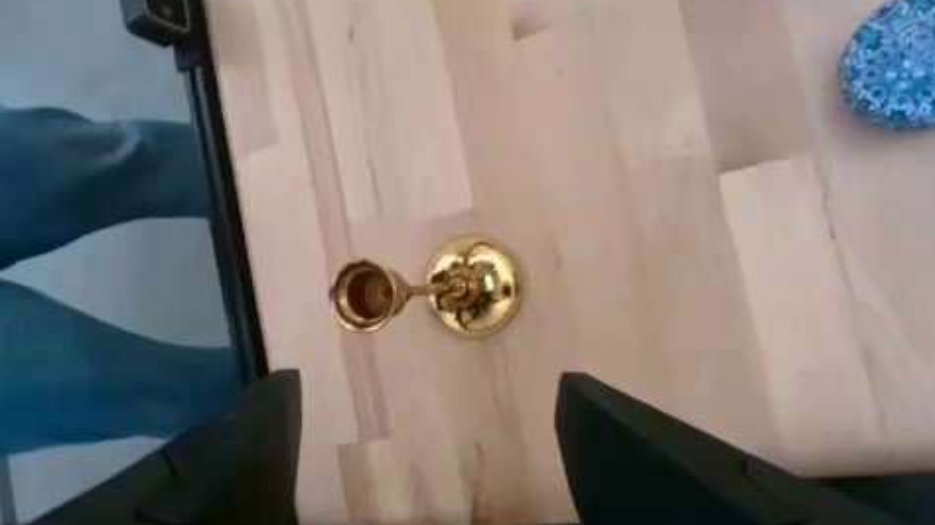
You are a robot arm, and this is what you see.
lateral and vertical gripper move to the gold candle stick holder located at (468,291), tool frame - 49 mm right / 92 mm down
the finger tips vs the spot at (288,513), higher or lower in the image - higher
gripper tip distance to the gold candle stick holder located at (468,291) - 316 mm
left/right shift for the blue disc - 235 mm right
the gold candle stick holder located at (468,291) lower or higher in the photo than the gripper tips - higher
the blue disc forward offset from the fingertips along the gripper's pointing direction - 206 mm
